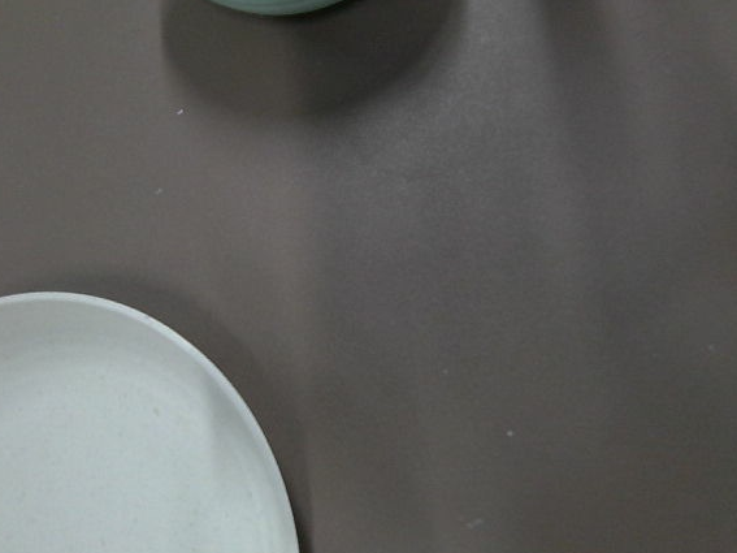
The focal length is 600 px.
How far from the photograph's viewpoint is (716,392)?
0.203 m

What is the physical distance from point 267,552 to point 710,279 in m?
0.184

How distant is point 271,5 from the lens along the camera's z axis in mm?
232

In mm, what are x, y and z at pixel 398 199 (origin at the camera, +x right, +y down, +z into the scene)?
(12, -31, 239)

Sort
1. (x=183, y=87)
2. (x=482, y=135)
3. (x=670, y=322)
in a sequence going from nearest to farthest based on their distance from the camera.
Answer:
1. (x=670, y=322)
2. (x=482, y=135)
3. (x=183, y=87)

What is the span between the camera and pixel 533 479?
206 mm

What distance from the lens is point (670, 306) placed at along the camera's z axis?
8.35 inches

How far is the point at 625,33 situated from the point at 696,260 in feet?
0.317

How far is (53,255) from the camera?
0.261 meters

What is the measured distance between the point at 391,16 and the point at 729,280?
0.171m

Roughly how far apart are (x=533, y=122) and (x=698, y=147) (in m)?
0.061

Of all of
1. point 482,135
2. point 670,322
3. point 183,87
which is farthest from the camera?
point 183,87

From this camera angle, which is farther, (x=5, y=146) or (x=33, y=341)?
(x=5, y=146)

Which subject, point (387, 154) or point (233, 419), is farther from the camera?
point (387, 154)

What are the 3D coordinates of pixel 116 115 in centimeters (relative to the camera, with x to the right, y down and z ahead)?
(-11.3, -7.2, 27.2)

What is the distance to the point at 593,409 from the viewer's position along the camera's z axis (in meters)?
0.208

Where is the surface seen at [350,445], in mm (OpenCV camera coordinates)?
(-7, 62, 220)

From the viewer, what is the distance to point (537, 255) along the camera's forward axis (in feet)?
0.736

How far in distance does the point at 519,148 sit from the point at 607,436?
112 millimetres

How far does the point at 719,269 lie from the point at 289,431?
0.547ft

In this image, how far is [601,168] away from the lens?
0.228m

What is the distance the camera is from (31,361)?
243 mm

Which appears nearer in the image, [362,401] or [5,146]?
[362,401]
